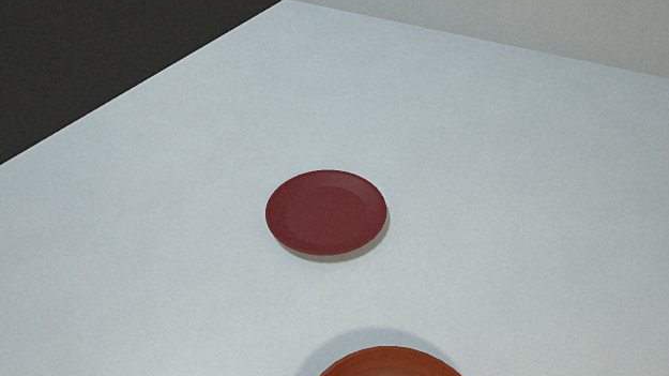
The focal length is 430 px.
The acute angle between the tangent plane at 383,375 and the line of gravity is 47°.
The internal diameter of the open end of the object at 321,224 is 0.13 m.
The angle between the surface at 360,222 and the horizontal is 2°.
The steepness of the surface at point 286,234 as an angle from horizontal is 21°.
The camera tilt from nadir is 48°.
